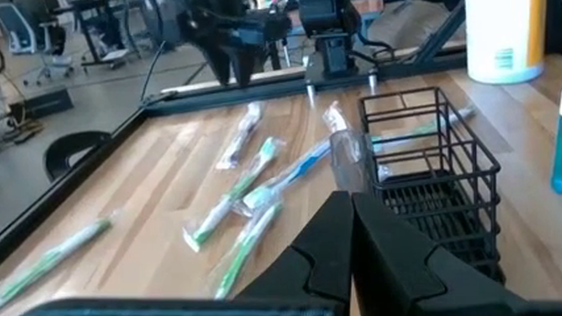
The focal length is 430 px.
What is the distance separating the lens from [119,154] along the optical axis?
2.263 feet

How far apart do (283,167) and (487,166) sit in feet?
0.757

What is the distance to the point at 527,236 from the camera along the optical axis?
1.065 ft

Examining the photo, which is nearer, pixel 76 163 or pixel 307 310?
pixel 307 310

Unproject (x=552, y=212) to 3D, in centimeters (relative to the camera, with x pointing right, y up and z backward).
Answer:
(22.7, -4.6, -34.2)

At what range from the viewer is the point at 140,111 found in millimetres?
816

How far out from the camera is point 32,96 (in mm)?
4480

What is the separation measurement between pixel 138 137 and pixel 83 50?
16.563 ft

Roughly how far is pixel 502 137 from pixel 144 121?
61.5 cm

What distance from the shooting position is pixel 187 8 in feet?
1.433

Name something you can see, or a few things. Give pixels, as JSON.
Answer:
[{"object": "caddy", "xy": [440, 210]}]

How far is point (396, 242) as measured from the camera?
7.5cm

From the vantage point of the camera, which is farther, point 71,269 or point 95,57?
point 95,57

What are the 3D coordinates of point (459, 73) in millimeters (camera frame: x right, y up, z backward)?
(298, 141, -684)

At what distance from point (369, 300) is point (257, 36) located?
40.6cm

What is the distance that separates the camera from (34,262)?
0.459m

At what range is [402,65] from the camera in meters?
0.726

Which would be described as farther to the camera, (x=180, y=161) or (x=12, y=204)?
(x=12, y=204)
